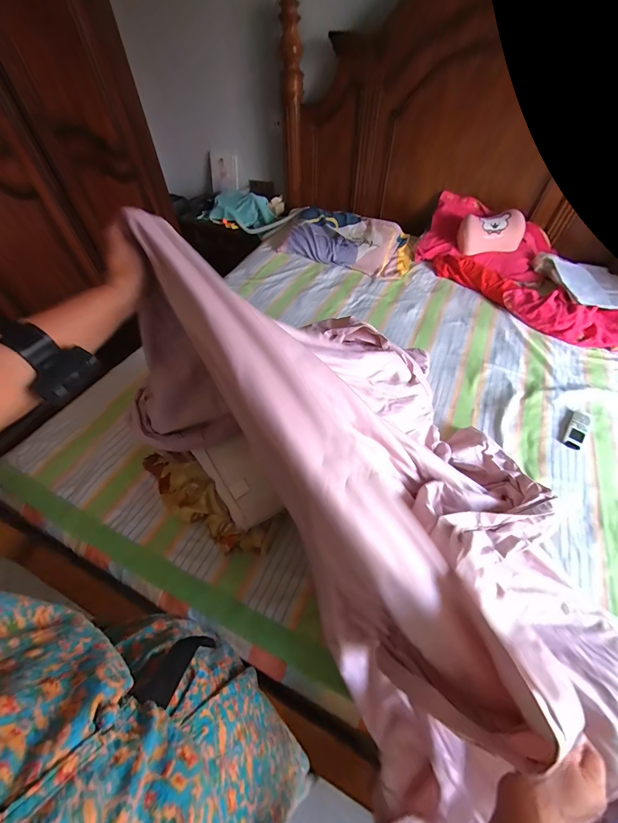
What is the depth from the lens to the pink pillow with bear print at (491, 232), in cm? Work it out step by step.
Edges: (456, 235), (525, 230)
Physical size across the view ≈ 32.9 cm
Size in the image = sqrt((525 - 456)^2 + (235 - 230)^2) = 69 px
Focal length ≈ 310 px
Distance = focal length * physical size / size in the image = 310 * 32.9 / 69 = 147.8 cm
